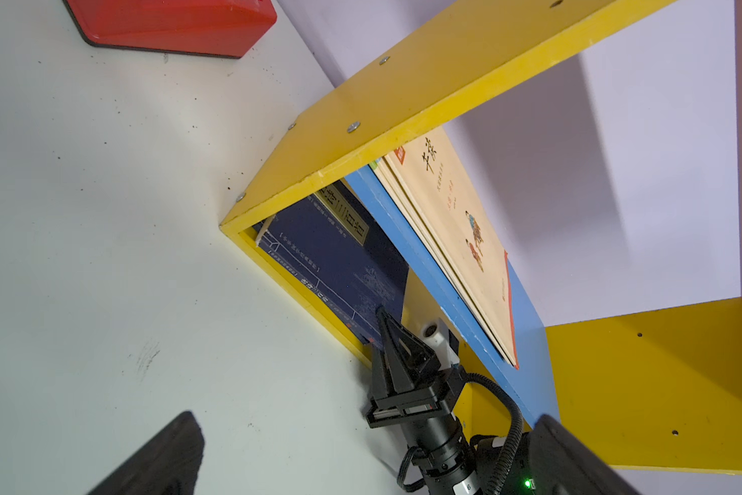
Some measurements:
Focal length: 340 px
To bring the tool in line with the navy book at <324, 238>, nudge it left.
The approach depth from the fingertips to the navy book at <324, 238> is about 0.25 m.
The distance separating the cream book at <422, 173> from the fingertips is 0.22 m.
